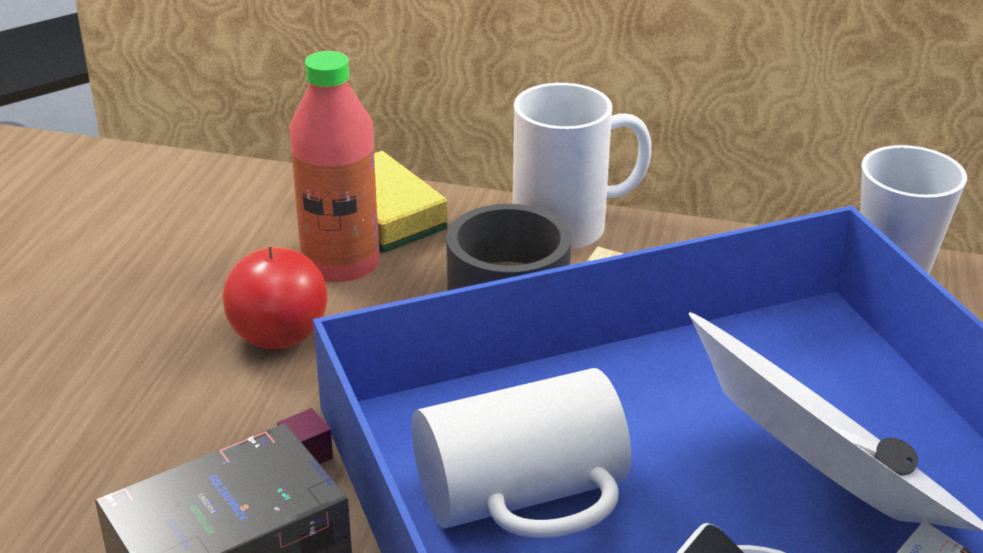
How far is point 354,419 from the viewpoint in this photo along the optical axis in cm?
80.9

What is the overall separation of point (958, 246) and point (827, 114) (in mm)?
196

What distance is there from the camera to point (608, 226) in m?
1.110

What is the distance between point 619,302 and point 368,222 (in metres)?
0.202

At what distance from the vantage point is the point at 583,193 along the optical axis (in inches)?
41.57

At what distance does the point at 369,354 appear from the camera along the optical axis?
0.906m

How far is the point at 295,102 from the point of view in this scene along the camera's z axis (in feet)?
4.850

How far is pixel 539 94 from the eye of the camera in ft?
3.536

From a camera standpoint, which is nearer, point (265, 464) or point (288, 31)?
point (265, 464)

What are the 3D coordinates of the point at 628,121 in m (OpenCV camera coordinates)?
(0.106, -0.120, 1.066)

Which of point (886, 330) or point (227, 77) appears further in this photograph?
point (227, 77)

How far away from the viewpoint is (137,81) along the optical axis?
1.514 meters

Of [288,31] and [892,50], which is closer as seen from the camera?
[892,50]

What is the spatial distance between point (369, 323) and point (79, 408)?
20.7 centimetres

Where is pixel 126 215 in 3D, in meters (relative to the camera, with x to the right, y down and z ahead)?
(-0.297, -0.050, 1.121)

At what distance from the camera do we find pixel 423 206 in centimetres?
107.9

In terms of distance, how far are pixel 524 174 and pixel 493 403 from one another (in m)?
0.291
